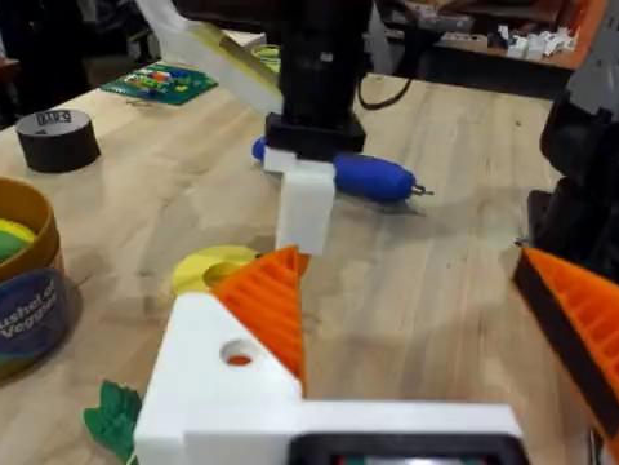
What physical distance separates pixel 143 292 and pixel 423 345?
23.9cm

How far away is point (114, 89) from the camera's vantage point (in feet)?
2.645

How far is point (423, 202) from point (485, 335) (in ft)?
0.676

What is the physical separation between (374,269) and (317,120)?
183 millimetres

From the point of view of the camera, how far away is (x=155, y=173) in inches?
22.66

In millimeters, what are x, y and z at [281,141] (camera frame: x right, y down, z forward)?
(-19, -60, 313)

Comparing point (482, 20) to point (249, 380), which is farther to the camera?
point (482, 20)

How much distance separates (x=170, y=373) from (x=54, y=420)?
0.237 metres

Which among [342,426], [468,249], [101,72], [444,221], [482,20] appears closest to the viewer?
[342,426]

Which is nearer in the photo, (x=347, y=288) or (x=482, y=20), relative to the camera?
(x=347, y=288)

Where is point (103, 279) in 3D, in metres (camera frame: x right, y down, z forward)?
(-0.184, 0.042, 0.415)

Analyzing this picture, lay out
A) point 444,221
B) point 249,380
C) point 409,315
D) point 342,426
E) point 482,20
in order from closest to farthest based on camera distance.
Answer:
point 342,426, point 249,380, point 409,315, point 444,221, point 482,20

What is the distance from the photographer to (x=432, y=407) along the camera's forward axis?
0.103m

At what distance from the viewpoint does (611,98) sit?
36.5 cm

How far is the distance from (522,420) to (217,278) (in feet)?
0.861

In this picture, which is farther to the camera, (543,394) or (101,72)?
(101,72)

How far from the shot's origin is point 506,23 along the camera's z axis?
1808mm

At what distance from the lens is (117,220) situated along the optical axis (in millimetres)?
491

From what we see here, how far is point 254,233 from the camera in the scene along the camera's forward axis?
48.5cm

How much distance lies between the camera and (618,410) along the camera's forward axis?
16.5 centimetres

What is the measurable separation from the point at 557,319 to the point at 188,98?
0.716 m

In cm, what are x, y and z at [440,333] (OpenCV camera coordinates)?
(10.7, 8.3, 38.5)

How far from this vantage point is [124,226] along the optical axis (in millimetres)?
483
